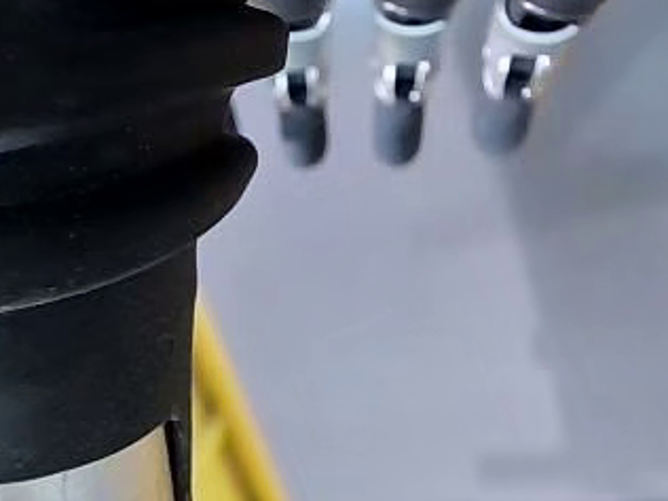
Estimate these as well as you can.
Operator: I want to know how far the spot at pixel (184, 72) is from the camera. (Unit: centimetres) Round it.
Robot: The depth is 6 cm.
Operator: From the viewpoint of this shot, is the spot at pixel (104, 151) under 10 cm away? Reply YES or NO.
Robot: YES
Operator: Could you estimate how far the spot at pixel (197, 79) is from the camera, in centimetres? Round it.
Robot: 6 cm, roughly.
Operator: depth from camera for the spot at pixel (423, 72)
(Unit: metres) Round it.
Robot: Maybe 0.17 m.
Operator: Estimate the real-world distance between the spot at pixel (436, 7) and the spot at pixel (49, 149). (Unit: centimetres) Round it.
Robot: Roughly 10 cm.
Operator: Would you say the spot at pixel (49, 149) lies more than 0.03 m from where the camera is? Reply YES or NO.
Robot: YES
